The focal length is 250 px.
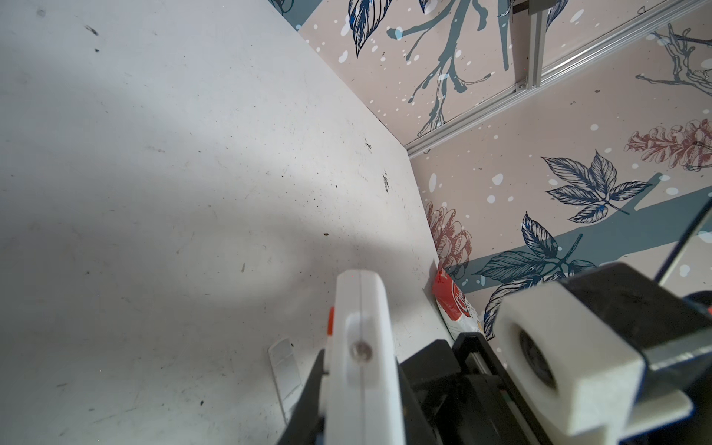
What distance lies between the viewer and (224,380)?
17.5 cm

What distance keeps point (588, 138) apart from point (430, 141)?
426 mm

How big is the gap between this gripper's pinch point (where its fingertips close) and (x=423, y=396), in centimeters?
7.4

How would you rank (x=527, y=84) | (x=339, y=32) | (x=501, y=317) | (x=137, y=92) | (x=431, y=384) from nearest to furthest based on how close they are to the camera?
(x=501, y=317), (x=431, y=384), (x=137, y=92), (x=339, y=32), (x=527, y=84)

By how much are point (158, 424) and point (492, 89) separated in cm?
95.4

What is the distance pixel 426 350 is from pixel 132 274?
0.595 feet

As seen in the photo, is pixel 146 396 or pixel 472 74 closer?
pixel 146 396

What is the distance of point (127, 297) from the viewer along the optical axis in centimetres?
14.7

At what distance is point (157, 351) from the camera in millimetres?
151

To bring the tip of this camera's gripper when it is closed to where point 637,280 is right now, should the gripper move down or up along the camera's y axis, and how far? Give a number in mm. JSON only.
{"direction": "up", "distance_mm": 32}

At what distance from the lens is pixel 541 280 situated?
2.207ft

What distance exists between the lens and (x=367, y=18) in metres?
0.52

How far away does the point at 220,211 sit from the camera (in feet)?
0.70

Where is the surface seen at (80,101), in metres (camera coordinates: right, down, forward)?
(-0.174, -0.068, 0.159)

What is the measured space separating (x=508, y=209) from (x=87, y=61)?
2.825 ft

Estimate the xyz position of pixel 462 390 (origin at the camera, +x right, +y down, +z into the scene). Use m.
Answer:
(0.058, 0.087, 0.135)

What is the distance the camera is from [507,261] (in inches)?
28.53

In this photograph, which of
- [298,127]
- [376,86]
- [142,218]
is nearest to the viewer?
[142,218]

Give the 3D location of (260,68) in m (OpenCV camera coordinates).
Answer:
(-0.124, -0.183, 0.330)

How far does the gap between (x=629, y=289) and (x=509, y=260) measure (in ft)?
2.45

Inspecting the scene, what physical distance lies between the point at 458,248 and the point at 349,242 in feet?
1.82

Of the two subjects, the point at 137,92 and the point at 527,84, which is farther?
the point at 527,84

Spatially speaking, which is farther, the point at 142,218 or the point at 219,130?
the point at 219,130

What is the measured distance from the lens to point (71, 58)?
0.532 feet

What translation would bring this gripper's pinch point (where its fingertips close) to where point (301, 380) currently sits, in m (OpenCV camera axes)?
(-0.047, 0.087, 0.132)

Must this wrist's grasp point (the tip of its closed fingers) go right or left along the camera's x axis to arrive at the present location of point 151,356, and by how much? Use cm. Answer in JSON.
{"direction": "left", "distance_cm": 11.9}

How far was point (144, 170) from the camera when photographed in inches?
6.94
